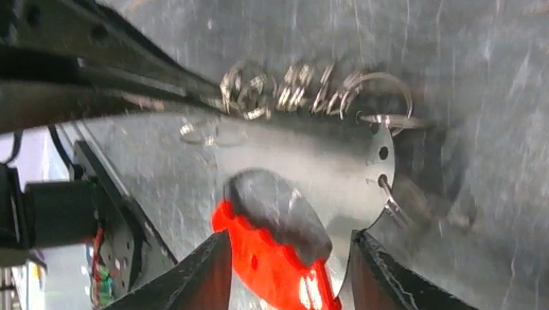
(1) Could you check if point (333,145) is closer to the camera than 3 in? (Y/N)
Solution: N
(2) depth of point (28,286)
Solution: Roughly 90.9 cm.
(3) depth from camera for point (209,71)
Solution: Point (209,71) sits about 27.6 cm away.
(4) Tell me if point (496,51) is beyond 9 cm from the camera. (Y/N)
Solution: Y
